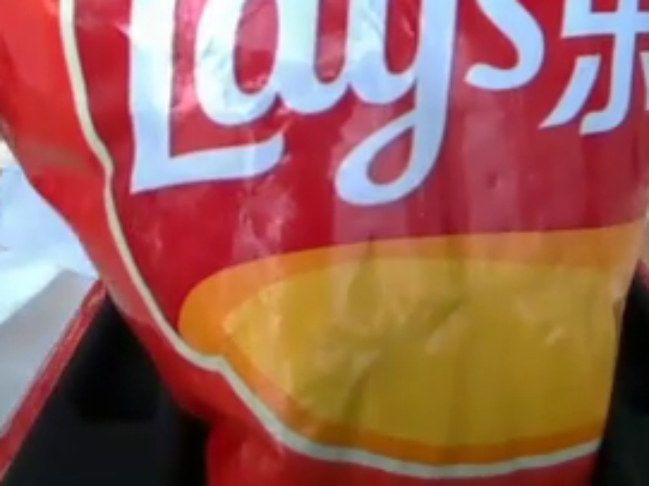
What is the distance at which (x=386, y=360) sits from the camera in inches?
2.71

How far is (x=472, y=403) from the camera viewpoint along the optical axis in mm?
72

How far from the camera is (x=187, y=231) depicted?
2.64 inches

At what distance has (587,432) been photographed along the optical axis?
0.252 feet

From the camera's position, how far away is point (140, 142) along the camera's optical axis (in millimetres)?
66

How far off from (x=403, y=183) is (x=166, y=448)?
0.035 meters

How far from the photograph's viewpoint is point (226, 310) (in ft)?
0.224

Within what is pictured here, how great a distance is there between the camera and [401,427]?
0.071 meters

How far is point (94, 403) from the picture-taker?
84 millimetres

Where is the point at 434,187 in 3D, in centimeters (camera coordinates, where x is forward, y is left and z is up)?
(6.6, -0.9, 0.5)

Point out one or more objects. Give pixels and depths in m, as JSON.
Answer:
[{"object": "chips bag", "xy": [379, 163], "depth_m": 0.065}]

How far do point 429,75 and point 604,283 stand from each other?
27 millimetres

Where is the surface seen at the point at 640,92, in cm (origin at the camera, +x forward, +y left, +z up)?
(7.1, -2.9, 1.4)

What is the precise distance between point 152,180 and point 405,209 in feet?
0.072
